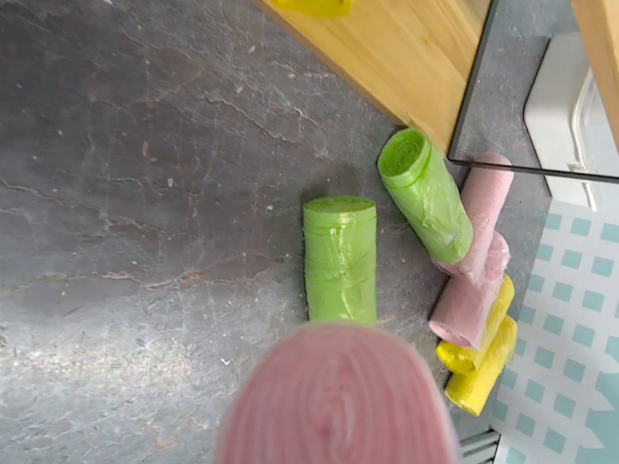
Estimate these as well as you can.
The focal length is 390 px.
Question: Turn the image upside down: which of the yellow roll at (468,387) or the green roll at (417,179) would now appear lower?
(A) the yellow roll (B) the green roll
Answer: B

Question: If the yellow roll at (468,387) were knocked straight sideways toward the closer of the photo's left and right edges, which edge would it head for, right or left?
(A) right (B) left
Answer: A

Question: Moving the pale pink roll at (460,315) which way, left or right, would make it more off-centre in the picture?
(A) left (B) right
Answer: B

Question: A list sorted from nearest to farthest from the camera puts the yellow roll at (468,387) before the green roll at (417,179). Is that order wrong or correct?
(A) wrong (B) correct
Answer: A

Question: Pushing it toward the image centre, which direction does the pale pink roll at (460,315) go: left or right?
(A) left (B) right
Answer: A

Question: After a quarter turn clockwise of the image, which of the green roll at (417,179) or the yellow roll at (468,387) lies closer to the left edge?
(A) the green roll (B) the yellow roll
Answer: B

